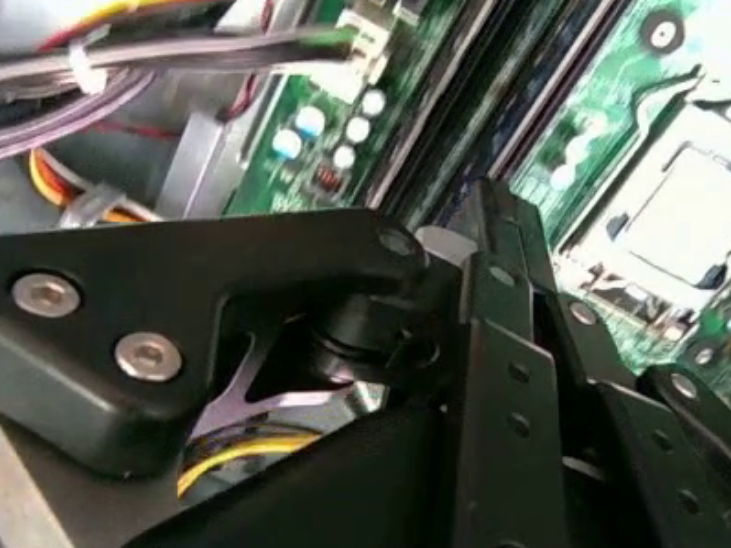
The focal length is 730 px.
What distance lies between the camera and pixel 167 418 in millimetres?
73

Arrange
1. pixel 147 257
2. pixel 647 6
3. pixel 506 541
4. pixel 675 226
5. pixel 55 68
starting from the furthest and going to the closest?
pixel 675 226
pixel 647 6
pixel 55 68
pixel 147 257
pixel 506 541

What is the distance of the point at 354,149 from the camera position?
0.202 m

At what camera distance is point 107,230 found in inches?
3.64

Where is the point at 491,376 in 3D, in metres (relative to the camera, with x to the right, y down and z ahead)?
(0.016, 0.013, 0.091)

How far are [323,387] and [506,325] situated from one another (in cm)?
3.0

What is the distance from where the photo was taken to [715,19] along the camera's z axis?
17.6 cm

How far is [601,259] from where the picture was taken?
0.211m

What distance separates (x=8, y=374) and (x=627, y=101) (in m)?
0.167

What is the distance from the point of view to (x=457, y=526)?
0.066 meters

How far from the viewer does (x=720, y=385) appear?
23.2cm

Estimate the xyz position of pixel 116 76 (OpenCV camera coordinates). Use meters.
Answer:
(-0.052, -0.042, 0.158)

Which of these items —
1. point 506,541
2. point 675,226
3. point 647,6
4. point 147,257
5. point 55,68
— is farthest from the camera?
point 675,226

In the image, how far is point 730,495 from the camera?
10.2 cm

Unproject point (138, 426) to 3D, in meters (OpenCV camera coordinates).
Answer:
(-0.022, 0.015, 0.072)

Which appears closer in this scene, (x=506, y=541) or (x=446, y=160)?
(x=506, y=541)

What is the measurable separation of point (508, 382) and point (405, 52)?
12.5 cm

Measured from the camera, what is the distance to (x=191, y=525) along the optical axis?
66mm

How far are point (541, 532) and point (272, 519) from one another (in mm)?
26

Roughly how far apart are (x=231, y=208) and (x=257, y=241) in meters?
0.128

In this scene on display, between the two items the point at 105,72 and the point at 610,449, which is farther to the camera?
the point at 105,72

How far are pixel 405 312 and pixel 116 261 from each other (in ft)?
0.145

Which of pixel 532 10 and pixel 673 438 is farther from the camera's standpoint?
pixel 532 10
